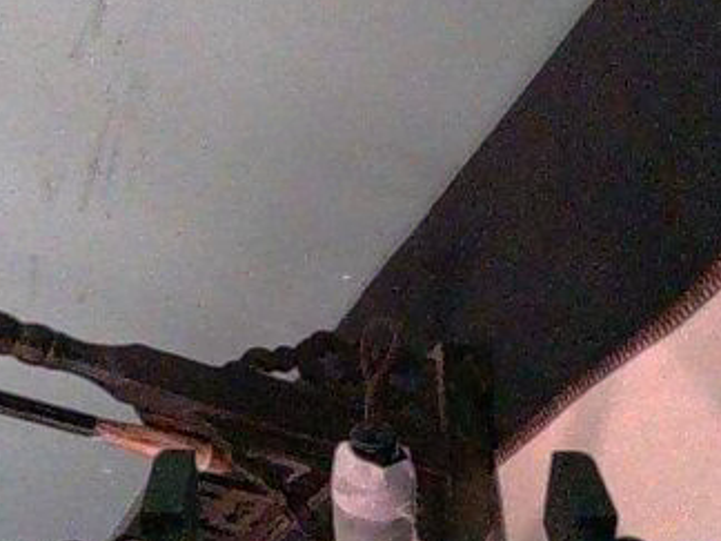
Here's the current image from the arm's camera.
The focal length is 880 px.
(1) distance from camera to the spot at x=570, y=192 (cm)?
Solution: 32.6 cm
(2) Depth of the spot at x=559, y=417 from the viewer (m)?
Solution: 0.289 m
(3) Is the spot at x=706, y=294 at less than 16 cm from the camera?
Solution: No
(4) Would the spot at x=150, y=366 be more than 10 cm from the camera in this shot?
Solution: Yes
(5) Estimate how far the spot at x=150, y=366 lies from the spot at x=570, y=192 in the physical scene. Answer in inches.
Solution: 6.4 in
